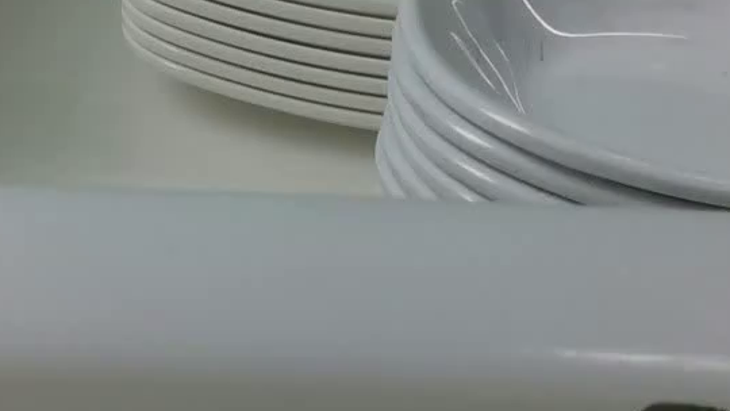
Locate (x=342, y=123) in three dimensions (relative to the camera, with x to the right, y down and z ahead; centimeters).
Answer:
(-0.7, -2.7, 40.0)

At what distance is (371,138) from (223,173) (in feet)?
0.17

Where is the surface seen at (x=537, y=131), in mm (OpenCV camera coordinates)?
(29, -13, 210)

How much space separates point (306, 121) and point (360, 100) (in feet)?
0.13

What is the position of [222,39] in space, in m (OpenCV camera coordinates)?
(-0.047, -0.054, 0.397)

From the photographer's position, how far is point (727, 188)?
0.20 m

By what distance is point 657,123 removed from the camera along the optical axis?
0.25 metres

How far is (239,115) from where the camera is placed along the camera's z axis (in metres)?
0.43

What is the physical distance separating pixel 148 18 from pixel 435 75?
206mm

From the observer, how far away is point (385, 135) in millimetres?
254

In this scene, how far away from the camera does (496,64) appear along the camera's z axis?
0.851 ft

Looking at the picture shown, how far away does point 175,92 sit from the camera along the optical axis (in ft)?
1.44

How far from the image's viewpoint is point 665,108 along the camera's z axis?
0.26 metres

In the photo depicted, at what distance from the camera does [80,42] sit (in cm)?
46.8

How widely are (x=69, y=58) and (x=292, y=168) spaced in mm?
113

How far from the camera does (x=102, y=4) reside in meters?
0.49
